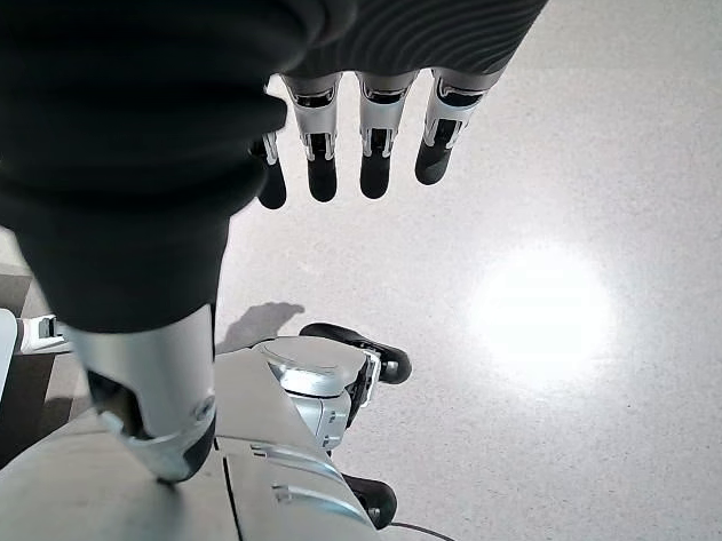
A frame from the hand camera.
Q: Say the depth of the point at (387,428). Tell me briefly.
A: Approximately 621 mm.
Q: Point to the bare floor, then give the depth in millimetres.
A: (546,304), 614 mm
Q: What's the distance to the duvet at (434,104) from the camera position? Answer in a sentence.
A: I can't tell, because I don't see any duvet.
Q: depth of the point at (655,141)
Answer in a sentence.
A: The point at (655,141) sits about 652 mm away.
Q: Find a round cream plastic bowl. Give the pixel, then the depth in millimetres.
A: I can't tell, because I don't see any round cream plastic bowl.
